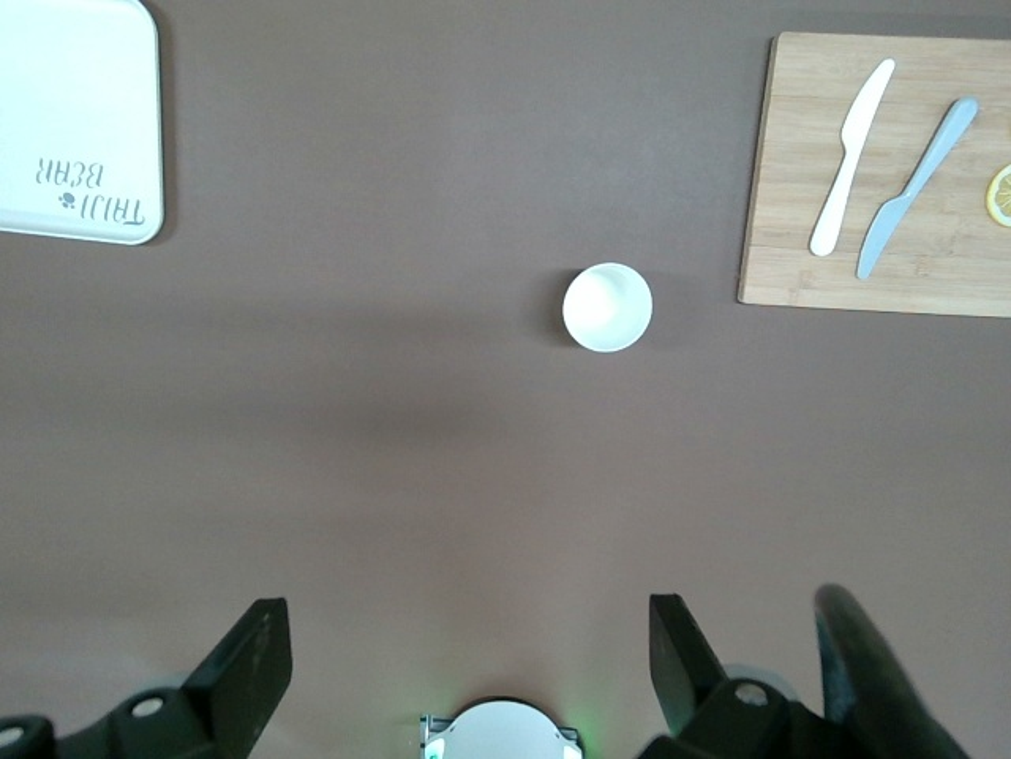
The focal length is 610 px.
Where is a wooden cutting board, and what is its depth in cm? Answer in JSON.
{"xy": [886, 173], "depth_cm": 55.6}
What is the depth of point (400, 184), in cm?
58.1
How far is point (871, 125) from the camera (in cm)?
54.6
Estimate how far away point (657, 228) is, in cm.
58.8
